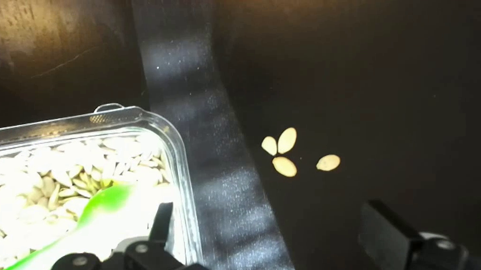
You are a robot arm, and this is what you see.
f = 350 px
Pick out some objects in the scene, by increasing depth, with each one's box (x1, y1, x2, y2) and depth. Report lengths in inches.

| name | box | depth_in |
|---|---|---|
| pumpkin seed | [51, 169, 73, 187] | 10.0 |
| pumpkin seed | [48, 185, 60, 211] | 10.3 |
| pumpkin seed | [42, 177, 55, 197] | 10.3 |
| pumpkin seed | [277, 127, 297, 154] | 11.3 |
| pumpkin seed | [261, 136, 277, 156] | 11.3 |
| pumpkin seed | [316, 154, 341, 171] | 11.4 |
| pumpkin seed | [272, 157, 297, 177] | 11.5 |

